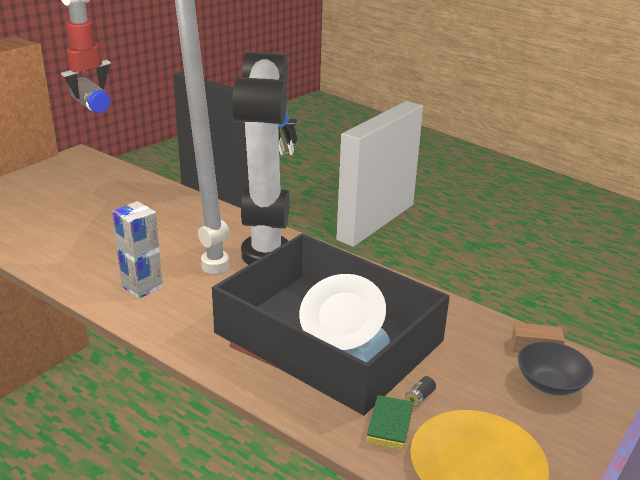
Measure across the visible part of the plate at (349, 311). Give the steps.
True size ~ 17.3 cm
Edges: (308, 291), (380, 327)
Size in pixels = sqrt((380 - 308)**2 + (327 - 291)**2) = 80 px
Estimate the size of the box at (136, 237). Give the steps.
True size ~ 21.5 cm
Edges: (132, 203), (144, 295)
Size in pixels = sqrt((144 - 132)**2 + (295 - 203)**2) = 93 px
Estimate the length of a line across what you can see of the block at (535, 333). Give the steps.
True size ~ 11.3 cm
Edges: (511, 338), (561, 328)
Size in pixels = sqrt((561 - 511)**2 + (338 - 328)**2) = 51 px
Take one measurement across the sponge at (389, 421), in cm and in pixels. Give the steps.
True size ~ 6.9 cm
Edges: (371, 418), (408, 426)
Size in pixels = sqrt((408 - 371)**2 + (426 - 418)**2) = 38 px
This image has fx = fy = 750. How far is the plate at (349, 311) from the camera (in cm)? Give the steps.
Depth = focal length * true size / size in pixels = 750 * 17.3 / 80 = 162.2 cm
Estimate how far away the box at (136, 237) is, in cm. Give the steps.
Depth = focal length * true size / size in pixels = 750 * 21.5 / 93 = 173.4 cm
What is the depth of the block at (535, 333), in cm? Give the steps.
Depth = focal length * true size / size in pixels = 750 * 11.3 / 51 = 166.2 cm
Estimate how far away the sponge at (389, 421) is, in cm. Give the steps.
Depth = focal length * true size / size in pixels = 750 * 6.9 / 38 = 136.2 cm
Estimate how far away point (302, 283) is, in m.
1.813
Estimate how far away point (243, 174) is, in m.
2.788
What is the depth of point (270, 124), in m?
1.656
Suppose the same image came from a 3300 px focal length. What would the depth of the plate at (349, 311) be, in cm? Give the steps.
Depth = focal length * true size / size in pixels = 3300 * 17.3 / 80 = 713.6 cm
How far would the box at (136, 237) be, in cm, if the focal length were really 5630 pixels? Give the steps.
Depth = focal length * true size / size in pixels = 5630 * 21.5 / 93 = 1301.6 cm
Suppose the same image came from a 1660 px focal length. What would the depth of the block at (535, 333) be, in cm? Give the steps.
Depth = focal length * true size / size in pixels = 1660 * 11.3 / 51 = 367.8 cm
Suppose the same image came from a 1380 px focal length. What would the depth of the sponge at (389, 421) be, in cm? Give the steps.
Depth = focal length * true size / size in pixels = 1380 * 6.9 / 38 = 250.6 cm
